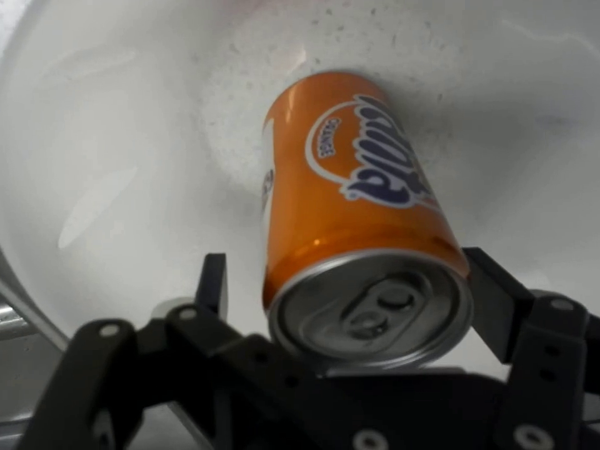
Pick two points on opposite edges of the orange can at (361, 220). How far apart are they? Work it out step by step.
Actual size ≈ 5.2 cm
Endpoints: (265, 220), (446, 220)
Size in pixels = 446 − 265 = 181 px
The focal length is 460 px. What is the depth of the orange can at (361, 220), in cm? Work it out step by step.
Distance = focal length × actual size / size in pixels = 460 × 5.2 / 181 = 13.2 cm
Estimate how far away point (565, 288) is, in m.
0.27
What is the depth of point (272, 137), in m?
0.17
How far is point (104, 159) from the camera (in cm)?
17.2
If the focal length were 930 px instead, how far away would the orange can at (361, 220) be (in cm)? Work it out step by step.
Distance = focal length × actual size / size in pixels = 930 × 5.2 / 181 = 26.7 cm
